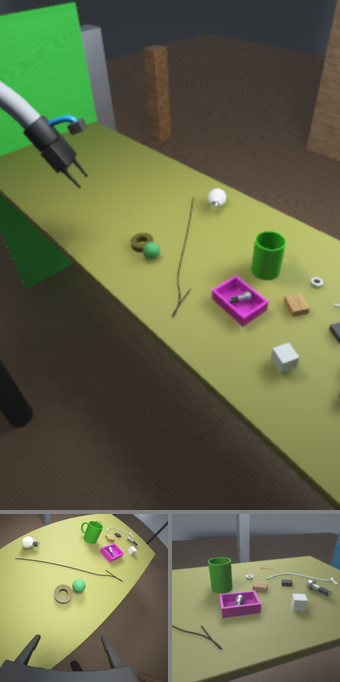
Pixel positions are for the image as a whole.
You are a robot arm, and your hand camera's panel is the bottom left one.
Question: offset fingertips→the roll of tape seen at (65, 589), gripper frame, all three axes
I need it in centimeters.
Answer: left by 3.6cm, up by 1.2cm and forward by 24.3cm

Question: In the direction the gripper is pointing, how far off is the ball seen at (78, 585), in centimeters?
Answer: about 23.1cm

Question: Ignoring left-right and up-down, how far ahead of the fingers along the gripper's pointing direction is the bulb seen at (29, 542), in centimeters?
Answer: about 30.2cm

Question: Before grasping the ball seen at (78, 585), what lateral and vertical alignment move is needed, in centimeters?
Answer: right by 1.2cm and up by 2.6cm

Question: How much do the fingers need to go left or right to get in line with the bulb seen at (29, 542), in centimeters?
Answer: left by 19.9cm

